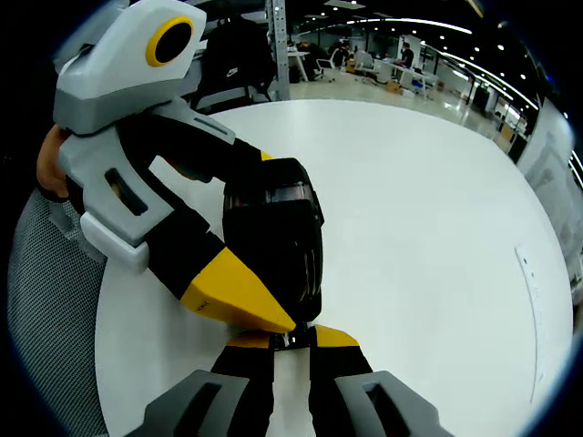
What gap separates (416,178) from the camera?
0.212m

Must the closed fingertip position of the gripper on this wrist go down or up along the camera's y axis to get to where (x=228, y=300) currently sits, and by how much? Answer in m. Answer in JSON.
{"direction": "up", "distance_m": 0.037}

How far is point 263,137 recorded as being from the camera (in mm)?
273

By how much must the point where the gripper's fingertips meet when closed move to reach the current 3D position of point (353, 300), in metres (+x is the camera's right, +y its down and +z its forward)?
(0.042, -0.010, 0.009)

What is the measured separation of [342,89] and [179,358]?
333.7cm

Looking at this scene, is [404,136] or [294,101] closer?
[404,136]

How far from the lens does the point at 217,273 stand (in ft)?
0.213

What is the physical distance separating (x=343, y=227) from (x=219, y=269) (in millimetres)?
130

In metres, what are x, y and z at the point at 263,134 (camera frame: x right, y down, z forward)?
(-0.048, -0.157, 0.278)

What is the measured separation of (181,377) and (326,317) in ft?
0.413

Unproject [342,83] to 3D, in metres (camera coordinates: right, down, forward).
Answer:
(0.850, -2.613, 2.559)

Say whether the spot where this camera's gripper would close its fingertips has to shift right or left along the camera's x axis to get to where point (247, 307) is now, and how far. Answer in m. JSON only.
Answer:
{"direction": "left", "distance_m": 0.022}

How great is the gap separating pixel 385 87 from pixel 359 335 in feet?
13.107

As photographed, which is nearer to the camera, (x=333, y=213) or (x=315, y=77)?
(x=333, y=213)

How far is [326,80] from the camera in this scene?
2649 mm

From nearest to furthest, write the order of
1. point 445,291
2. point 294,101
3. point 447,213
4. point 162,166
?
point 445,291 < point 447,213 < point 162,166 < point 294,101

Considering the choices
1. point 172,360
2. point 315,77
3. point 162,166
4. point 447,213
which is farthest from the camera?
point 315,77

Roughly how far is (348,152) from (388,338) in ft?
0.739

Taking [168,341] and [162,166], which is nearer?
[168,341]

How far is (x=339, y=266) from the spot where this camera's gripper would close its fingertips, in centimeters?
5.4

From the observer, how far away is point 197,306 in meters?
0.067

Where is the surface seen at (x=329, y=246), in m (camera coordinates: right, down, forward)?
(0.030, 0.012, 0.161)

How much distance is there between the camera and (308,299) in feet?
0.314

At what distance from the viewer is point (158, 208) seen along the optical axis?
0.062 metres

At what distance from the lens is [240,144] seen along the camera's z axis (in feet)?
0.401

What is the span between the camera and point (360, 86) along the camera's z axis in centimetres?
249.6
